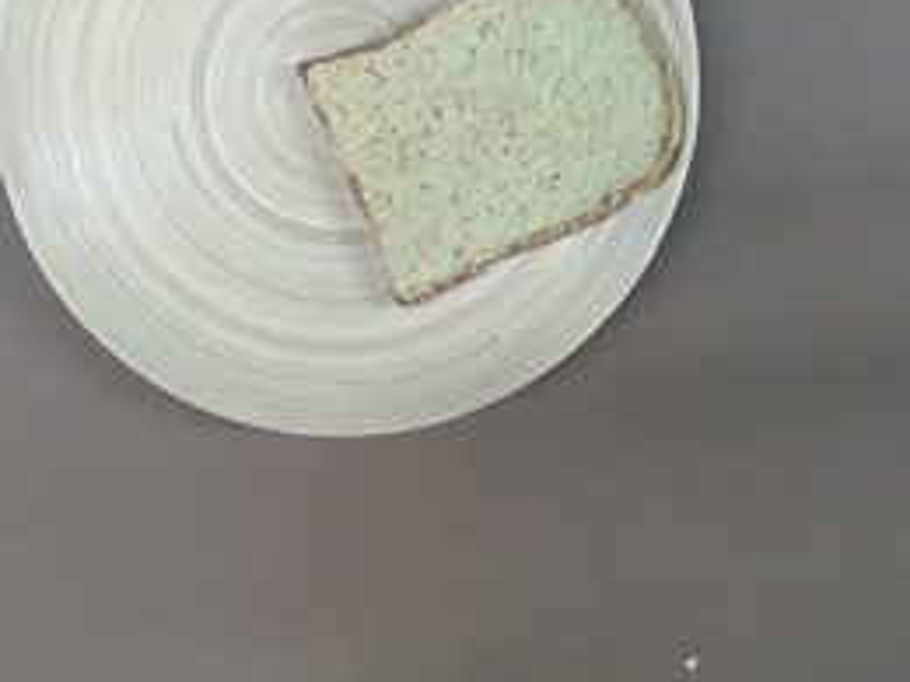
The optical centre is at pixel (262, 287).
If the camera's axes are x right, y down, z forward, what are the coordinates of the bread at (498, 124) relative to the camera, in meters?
0.100, -0.070, 0.578

